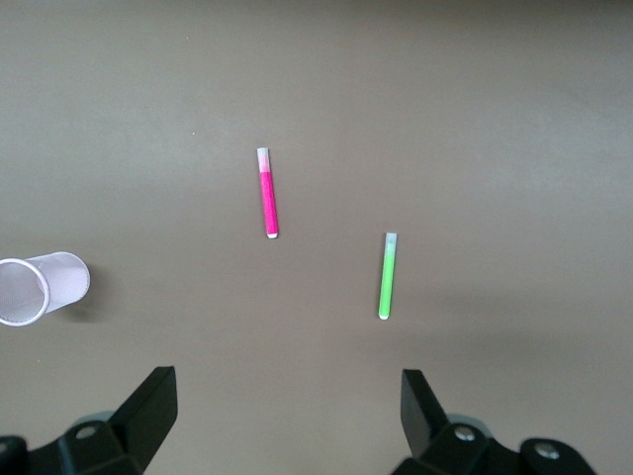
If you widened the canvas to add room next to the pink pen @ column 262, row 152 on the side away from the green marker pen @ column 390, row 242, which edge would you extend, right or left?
left
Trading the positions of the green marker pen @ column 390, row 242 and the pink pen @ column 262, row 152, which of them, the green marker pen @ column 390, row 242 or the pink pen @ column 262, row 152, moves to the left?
the green marker pen
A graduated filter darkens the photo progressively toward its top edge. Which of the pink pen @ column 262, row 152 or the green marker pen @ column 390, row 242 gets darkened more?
the pink pen
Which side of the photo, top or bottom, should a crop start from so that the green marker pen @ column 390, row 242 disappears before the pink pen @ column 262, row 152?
bottom
